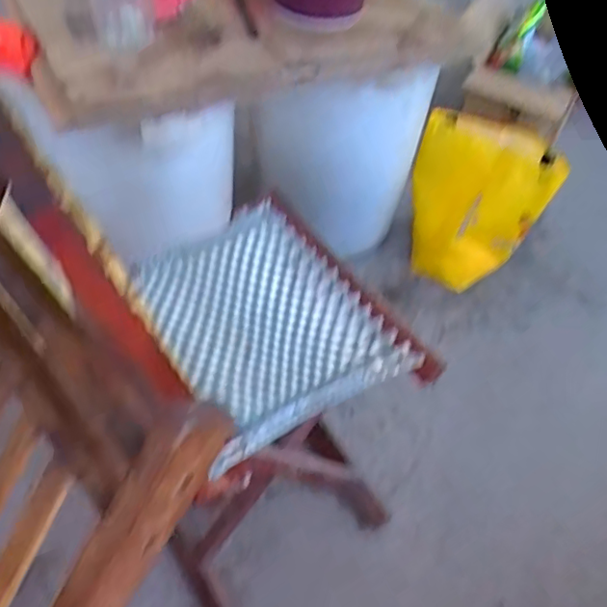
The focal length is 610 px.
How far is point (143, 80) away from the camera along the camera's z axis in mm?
854

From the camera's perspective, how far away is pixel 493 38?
1.684m

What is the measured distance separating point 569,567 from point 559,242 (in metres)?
0.743

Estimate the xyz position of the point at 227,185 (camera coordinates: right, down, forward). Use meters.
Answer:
(-0.138, -0.215, 1.120)

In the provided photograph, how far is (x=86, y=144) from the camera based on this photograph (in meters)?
0.857

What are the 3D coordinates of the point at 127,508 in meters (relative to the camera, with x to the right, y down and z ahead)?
(-0.105, 0.122, 0.367)

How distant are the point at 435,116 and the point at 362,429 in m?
0.648

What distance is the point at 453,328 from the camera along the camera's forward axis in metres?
1.269

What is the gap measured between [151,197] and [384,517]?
2.083 ft

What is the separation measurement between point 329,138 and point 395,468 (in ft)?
1.875

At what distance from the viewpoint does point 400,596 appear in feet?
2.972

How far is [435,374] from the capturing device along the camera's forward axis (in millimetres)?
708

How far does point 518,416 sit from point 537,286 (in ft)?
1.133

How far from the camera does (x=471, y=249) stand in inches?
49.25

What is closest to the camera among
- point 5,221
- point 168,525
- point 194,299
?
point 168,525

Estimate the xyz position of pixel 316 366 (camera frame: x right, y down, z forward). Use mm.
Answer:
(15, 73, 709)

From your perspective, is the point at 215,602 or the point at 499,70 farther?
the point at 499,70

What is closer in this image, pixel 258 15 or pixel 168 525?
pixel 168 525

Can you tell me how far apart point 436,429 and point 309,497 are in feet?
0.905

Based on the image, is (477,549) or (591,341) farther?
(591,341)

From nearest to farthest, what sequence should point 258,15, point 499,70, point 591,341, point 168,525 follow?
point 168,525 → point 258,15 → point 591,341 → point 499,70

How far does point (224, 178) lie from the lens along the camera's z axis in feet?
3.583

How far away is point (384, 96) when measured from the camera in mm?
1023
